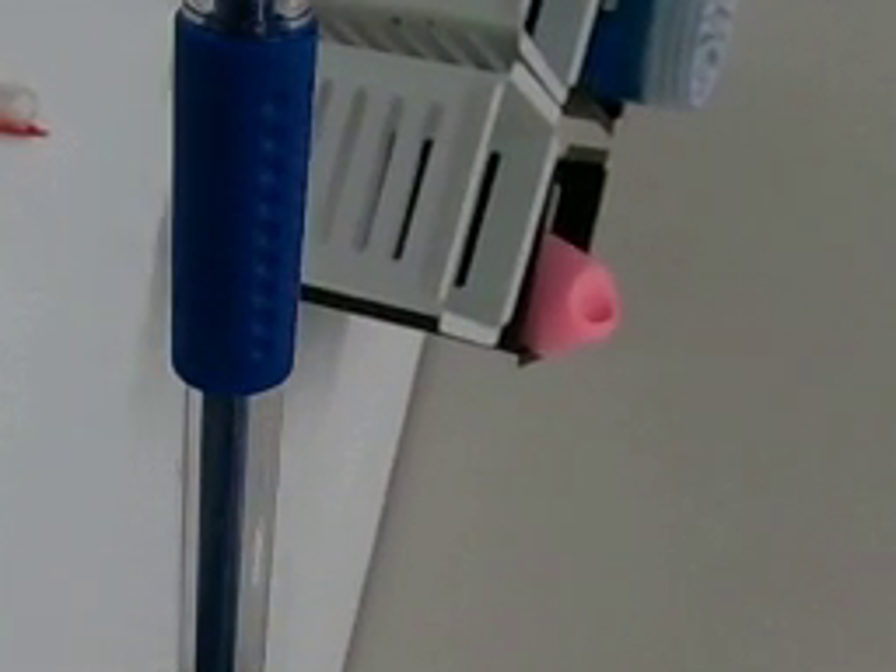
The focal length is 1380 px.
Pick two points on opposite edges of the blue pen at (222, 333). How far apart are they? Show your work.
True size ≈ 1.0 cm
Edge pixels: (174, 332), (297, 335)
Size in pixels = sqrt((297 - 174)^2 + (335 - 332)^2) = 123 px
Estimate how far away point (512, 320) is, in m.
0.523
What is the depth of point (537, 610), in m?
0.758
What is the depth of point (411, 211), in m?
0.437
